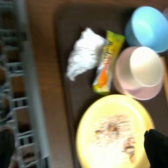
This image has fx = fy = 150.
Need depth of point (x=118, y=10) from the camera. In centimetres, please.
40.1 centimetres
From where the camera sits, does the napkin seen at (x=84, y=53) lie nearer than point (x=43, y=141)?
no
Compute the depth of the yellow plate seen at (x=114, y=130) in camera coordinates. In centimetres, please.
33.4 centimetres
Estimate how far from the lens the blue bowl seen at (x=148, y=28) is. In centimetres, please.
41.2 centimetres
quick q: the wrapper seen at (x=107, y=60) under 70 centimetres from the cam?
yes
